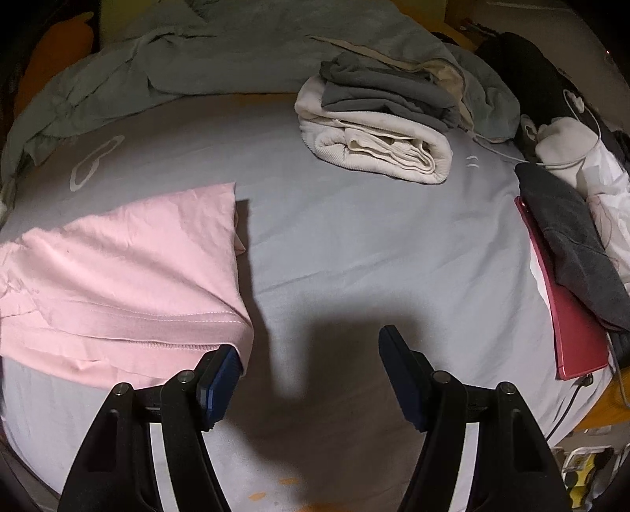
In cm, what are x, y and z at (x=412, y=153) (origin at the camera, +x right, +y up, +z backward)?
(10.1, 11.6, -21.7)

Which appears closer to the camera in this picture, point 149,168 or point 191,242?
point 191,242

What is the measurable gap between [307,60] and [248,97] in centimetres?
12.2

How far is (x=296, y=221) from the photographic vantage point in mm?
191

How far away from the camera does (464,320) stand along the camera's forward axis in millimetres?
154

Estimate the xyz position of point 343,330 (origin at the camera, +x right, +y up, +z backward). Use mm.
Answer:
(18, -41, -150)

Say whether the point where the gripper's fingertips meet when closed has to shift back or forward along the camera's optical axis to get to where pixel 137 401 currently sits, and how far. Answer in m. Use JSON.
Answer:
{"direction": "back", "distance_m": 0.069}

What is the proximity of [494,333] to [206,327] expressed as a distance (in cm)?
20.7

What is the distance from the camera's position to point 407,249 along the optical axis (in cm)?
18.2

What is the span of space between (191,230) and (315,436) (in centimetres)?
15.4

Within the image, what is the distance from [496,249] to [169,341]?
27.7 centimetres

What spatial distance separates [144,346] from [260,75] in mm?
415

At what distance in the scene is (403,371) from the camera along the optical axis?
8.1 cm

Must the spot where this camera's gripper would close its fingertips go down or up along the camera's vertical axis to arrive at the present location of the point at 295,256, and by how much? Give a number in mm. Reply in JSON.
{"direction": "up", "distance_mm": 43}

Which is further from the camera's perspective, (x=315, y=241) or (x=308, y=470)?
(x=315, y=241)

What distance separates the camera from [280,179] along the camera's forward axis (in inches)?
8.54

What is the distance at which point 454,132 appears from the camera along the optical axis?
0.977 feet

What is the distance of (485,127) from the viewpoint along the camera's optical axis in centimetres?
30.8

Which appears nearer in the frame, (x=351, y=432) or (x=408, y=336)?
(x=351, y=432)

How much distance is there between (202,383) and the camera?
0.234ft

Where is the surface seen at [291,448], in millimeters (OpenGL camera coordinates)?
(-14, -108, -113)

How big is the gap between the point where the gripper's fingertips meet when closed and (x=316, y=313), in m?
0.026

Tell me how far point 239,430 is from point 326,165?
239 millimetres

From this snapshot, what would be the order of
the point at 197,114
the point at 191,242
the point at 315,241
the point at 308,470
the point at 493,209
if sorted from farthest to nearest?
the point at 197,114 → the point at 493,209 → the point at 315,241 → the point at 191,242 → the point at 308,470

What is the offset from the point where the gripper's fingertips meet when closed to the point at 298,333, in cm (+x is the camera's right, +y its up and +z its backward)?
(-1.1, -0.6, -1.8)

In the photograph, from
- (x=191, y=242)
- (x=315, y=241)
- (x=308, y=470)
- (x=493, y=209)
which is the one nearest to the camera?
(x=308, y=470)

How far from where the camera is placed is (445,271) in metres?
0.173
